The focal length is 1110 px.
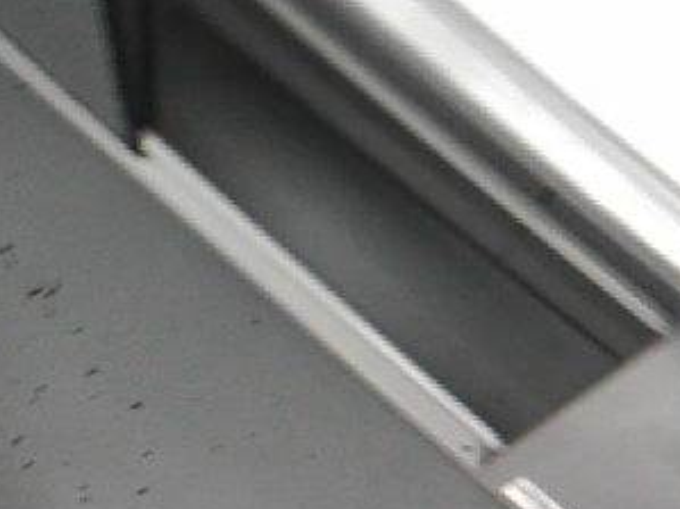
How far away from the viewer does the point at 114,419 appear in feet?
3.547

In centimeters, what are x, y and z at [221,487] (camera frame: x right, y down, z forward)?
(-11.5, 22.6, 106.8)

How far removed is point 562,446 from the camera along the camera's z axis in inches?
22.27

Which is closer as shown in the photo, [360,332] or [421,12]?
[421,12]

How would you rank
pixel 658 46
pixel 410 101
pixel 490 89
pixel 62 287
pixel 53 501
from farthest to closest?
1. pixel 62 287
2. pixel 53 501
3. pixel 410 101
4. pixel 490 89
5. pixel 658 46

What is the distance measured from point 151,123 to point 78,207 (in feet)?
1.635

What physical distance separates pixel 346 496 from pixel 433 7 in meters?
0.820

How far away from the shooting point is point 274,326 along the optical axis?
112.6 centimetres

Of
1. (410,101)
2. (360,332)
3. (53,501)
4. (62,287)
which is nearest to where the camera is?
(410,101)

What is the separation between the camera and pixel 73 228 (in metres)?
1.143

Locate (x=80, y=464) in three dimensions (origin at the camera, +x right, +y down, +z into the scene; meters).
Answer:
(-0.249, 0.202, 1.064)

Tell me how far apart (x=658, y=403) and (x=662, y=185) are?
0.176 m

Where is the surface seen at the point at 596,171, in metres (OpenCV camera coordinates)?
(0.070, -0.023, 0.307)

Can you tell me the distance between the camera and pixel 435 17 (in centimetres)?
31.5

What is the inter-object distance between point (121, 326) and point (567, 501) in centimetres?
59.8

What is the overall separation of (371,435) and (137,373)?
0.240m

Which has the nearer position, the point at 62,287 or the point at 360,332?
the point at 360,332

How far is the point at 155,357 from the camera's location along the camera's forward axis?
110.5cm

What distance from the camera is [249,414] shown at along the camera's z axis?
1.094 metres

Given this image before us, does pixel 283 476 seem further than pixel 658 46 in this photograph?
Yes

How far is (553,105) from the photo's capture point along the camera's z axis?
0.308 meters

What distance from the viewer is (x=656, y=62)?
0.950ft

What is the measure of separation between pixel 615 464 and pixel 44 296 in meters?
0.722
